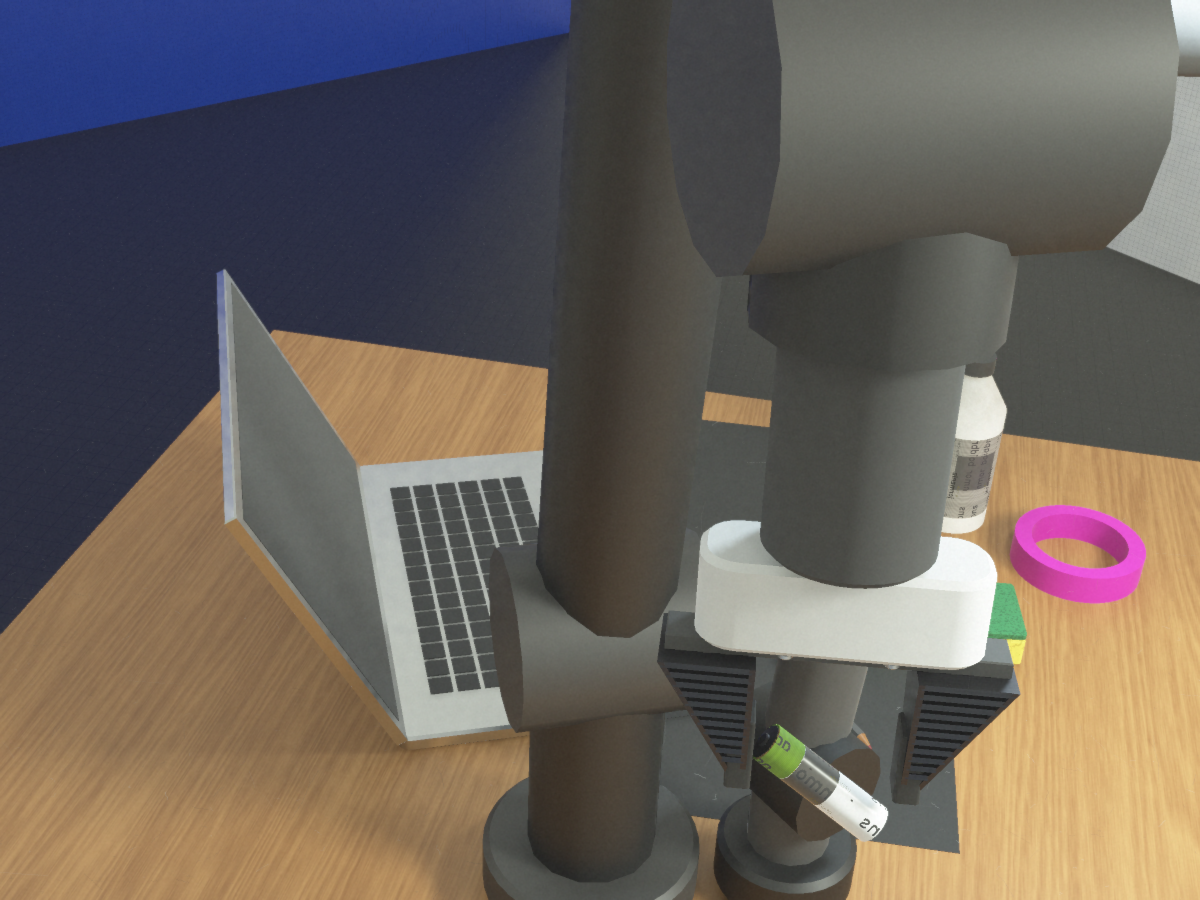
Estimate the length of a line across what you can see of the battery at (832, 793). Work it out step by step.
Actual span ≈ 5.3 cm
Opposite edges: (760, 737), (880, 830)
Apparent span = √((880 - 760)² + (830 - 737)²) = 152 px
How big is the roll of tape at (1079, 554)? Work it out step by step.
Actual span ≈ 10.0 cm
Opposite edges: (1013, 538), (1141, 570)
Apparent span = √((1141 - 1013)² + (570 - 538)²) = 132 px
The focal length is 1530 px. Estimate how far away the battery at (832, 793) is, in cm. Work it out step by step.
Distance from the camera = focal length · actual span / apparent span = 1530 · 5.3 / 152 = 53.3 cm
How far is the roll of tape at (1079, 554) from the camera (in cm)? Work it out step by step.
Distance from the camera = focal length · actual span / apparent span = 1530 · 10.0 / 132 = 115.9 cm
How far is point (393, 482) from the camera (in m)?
1.284
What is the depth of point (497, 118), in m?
4.406
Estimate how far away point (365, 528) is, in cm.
120.6
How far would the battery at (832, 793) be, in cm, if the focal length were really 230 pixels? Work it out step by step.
Distance from the camera = focal length · actual span / apparent span = 230 · 5.3 / 152 = 8.0 cm
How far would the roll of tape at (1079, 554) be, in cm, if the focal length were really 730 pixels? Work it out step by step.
Distance from the camera = focal length · actual span / apparent span = 730 · 10.0 / 132 = 55.3 cm
